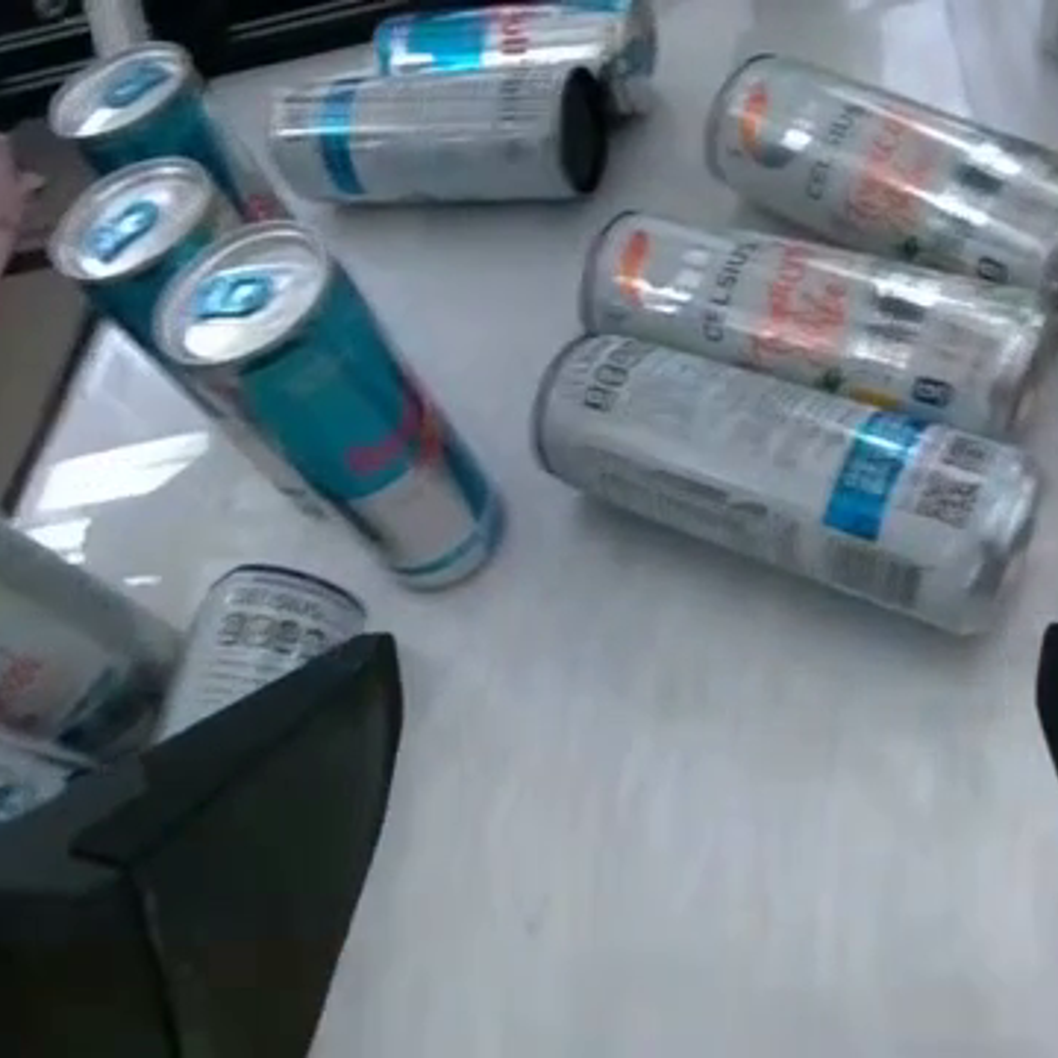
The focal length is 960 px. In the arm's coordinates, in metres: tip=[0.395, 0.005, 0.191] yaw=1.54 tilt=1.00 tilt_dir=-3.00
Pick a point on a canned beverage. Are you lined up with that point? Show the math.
Canned beverage: at (897, 336)
Going straight down, the gripper lands at: (845, 986)
Gap right in the image ~ 0.042 m
Gap up in the image ~ 0.172 m
Image right, in the arm's axes = (cos(yaw), sin(yaw)) = (cos(1.54), sin(1.54)) = (0.031, 1.000)
Image up, in the arm's axes = (-sin(yaw), cos(yaw)) = (-1.000, 0.031)
Move = gap right * image right + gap up * image up = 0.042 * (0.031, 1.000) + 0.172 * (-1.000, 0.031) = (-0.171, 0.047) m
Target = tip + move = (0.395, 0.005) + (-0.171, 0.047) = (0.224, 0.052) m
Length of the move = sqrt((-0.171)**2 + 0.047**2) = 0.177 m
Lined up (within 0.02 m)? 0.177 >= 0.02, so no
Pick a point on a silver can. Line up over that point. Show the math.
Silver can: at (877, 501)
Going straight down, the gripper lands at: (845, 986)
Gap right in the image ~ 0.028 m
Gap up in the image ~ 0.114 m
Image right, in the arm's axes = (cos(yaw), sin(yaw)) = (cos(1.54), sin(1.54)) = (0.031, 1.000)
Image up, in the arm's axes = (-sin(yaw), cos(yaw)) = (-1.000, 0.031)
Move = gap right * image right + gap up * image up = 0.028 * (0.031, 1.000) + 0.114 * (-1.000, 0.031) = (-0.113, 0.032) m
Target = tip + move = (0.395, 0.005) + (-0.113, 0.032) = (0.282, 0.037) m
Length of the move = sqrt((-0.113)**2 + 0.032**2) = 0.117 m
Lined up before moving (within 0.02 m)? 0.117 >= 0.02, so no
